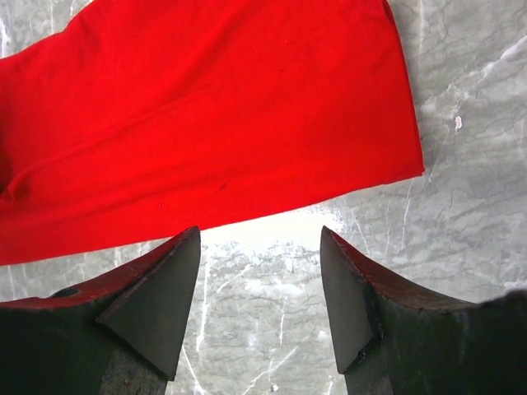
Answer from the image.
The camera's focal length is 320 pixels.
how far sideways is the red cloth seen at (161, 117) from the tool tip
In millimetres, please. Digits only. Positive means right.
-83
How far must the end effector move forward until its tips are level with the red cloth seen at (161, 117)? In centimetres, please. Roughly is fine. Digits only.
13
